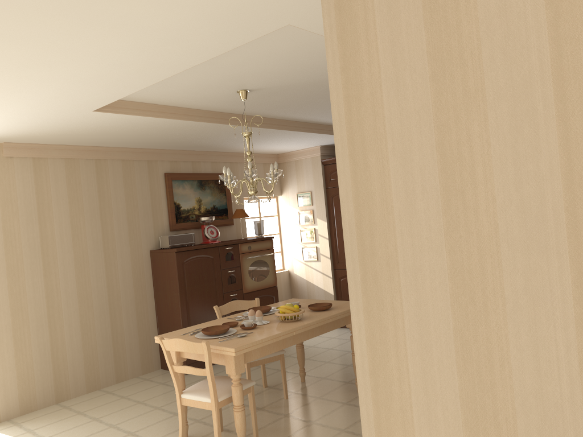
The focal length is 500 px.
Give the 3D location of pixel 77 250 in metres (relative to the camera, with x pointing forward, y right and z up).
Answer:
(5.09, -2.15, -0.32)

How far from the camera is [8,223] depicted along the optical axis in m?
4.63

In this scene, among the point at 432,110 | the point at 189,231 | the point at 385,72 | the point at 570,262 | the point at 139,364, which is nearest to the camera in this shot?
the point at 570,262

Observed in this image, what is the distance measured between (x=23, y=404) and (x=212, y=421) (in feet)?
6.24

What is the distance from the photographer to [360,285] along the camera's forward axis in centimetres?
166

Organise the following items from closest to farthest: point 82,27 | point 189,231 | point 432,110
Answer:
1. point 432,110
2. point 82,27
3. point 189,231

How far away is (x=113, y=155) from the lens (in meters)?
5.43

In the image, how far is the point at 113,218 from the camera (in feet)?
17.7

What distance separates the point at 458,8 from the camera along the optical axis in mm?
1389

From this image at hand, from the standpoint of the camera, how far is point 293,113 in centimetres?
505

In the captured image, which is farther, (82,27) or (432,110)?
(82,27)

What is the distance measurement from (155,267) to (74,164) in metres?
1.39

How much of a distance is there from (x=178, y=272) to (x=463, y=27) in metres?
4.48

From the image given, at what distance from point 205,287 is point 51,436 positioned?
2.11 m

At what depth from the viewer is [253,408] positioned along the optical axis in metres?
3.62

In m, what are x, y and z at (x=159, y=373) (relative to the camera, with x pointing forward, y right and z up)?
(5.53, -1.44, -1.70)

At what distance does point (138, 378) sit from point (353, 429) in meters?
2.77

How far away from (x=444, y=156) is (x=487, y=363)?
592 millimetres

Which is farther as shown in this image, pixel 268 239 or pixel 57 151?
pixel 268 239

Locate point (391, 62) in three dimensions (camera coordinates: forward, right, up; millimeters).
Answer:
(1534, 305, 473)

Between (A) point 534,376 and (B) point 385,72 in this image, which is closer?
(A) point 534,376

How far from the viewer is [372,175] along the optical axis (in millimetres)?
1606

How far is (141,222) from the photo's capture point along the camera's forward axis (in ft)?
18.5
